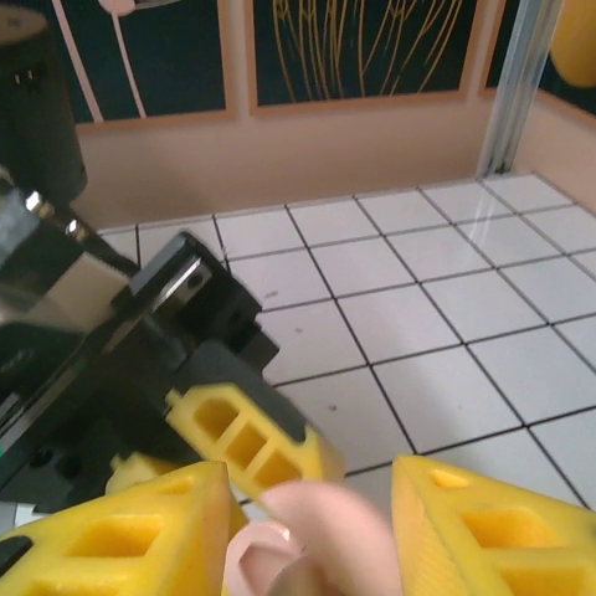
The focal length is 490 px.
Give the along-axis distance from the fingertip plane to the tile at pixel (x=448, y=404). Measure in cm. The forward offset of the tile at pixel (x=448, y=404) from the gripper's fingertips along the gripper's axis is 27.4 cm.
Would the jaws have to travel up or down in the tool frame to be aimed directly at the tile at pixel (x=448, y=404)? For pointing at the tile at pixel (x=448, y=404), the required vertical shift in gripper coordinates is down.
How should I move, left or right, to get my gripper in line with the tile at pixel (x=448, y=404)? To bring the tool in line with the tile at pixel (x=448, y=404), nudge it right.
